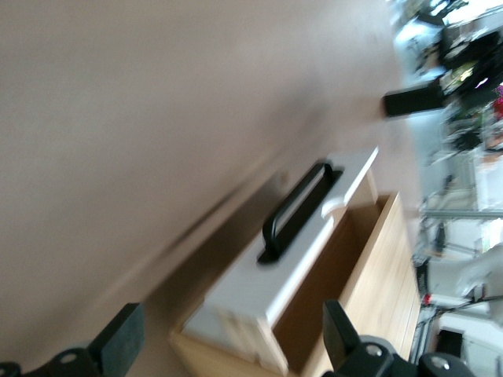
how far left or right do the fingers have to go to be in line with the handle near x=278, y=243
In millimetres, please.
36 mm right
if the hand moves 70 mm straight ahead, does it still fall short of the handle near x=278, y=243
True or false?
true
